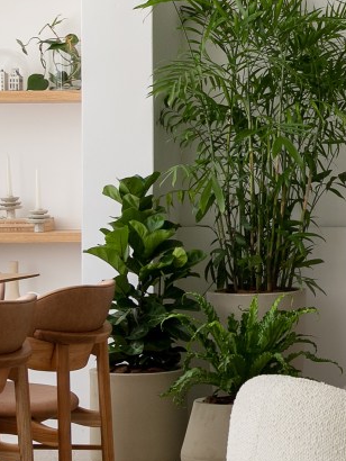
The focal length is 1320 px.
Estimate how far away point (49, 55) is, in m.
6.152
